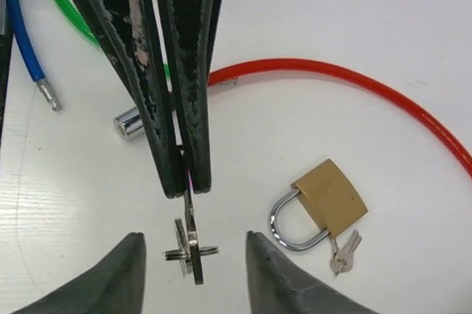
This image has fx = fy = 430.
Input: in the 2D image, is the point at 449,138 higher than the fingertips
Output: Yes.
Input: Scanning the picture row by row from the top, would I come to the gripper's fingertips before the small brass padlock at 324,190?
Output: No.
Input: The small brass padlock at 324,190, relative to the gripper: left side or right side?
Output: The answer is right.
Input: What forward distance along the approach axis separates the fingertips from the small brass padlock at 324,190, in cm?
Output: Close to 18.7 cm.
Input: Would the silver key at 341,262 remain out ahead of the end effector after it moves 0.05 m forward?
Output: yes
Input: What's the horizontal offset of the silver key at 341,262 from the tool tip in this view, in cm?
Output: Just about 13.9 cm to the right.
